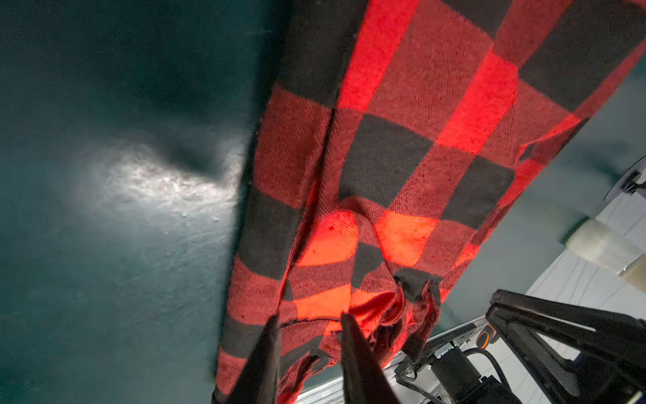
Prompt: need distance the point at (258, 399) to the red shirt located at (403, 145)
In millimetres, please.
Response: Approximately 96mm.

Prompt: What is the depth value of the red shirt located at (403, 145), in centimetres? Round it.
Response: Close to 11cm.

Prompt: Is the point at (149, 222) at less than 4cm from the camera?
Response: No

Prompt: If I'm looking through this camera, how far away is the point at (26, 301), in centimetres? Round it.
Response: The depth is 10cm.

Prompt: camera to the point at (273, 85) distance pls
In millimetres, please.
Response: Maybe 92mm.

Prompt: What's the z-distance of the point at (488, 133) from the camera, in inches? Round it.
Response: Around 5in.

